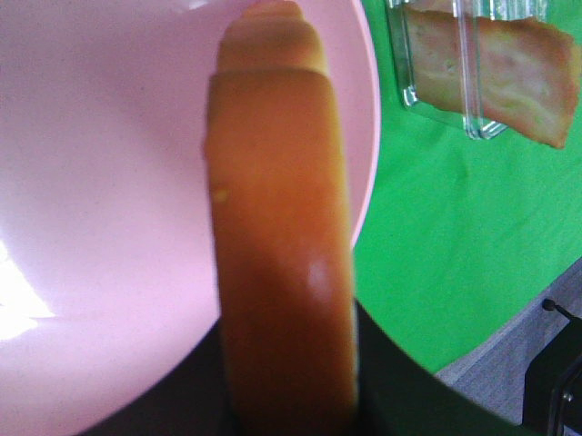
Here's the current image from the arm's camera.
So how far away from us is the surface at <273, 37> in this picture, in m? 0.071 m
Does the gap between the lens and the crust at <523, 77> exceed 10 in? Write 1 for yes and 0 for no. 0
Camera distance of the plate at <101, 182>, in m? 0.159 m
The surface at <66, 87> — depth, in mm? 143 mm
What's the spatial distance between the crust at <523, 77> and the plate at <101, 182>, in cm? 15.7 cm
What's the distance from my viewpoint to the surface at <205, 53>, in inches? 6.5 in
